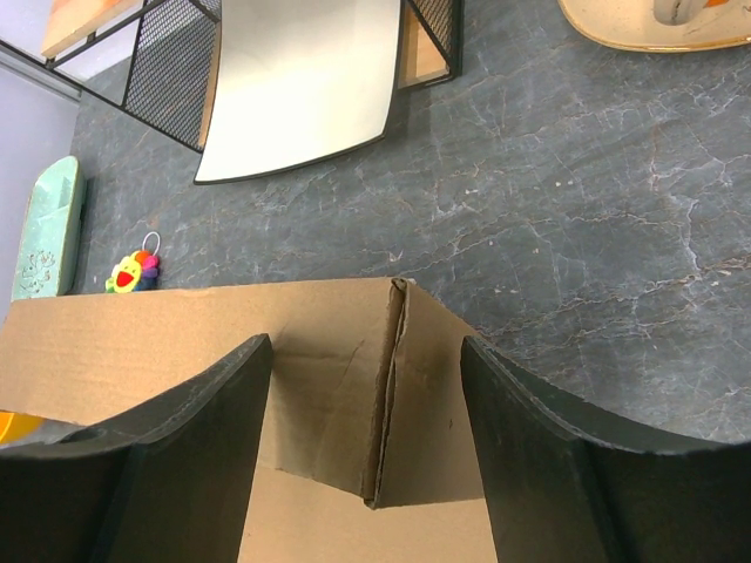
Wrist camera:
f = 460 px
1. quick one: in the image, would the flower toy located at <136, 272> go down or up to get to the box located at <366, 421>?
down
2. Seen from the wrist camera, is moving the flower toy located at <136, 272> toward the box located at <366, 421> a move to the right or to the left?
right
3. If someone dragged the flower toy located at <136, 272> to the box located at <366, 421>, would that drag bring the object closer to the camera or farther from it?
closer
